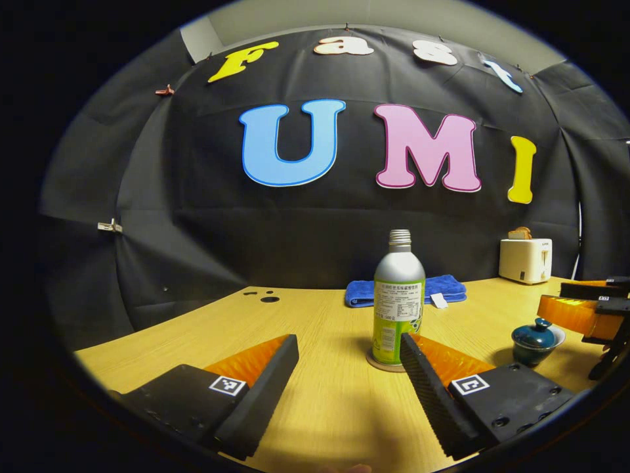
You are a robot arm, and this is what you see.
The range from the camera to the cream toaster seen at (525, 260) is 0.421m.
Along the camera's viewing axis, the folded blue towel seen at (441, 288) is 0.476m out.
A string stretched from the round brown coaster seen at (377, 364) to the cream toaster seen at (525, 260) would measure 0.646m.
